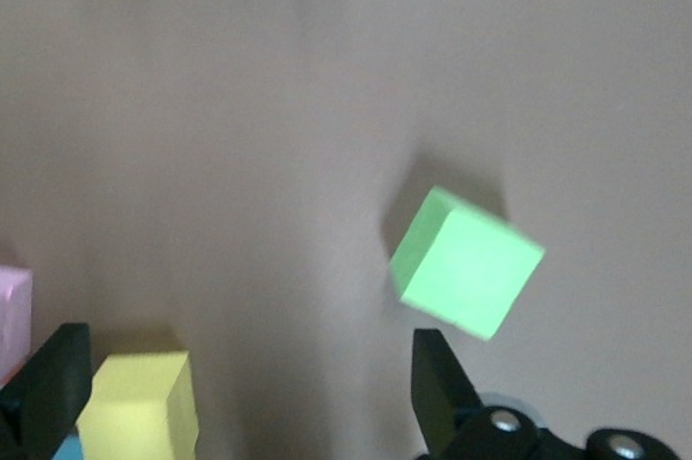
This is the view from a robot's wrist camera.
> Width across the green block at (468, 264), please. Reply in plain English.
3.0 in, roughly.
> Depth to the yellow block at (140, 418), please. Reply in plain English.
About 13.0 in.
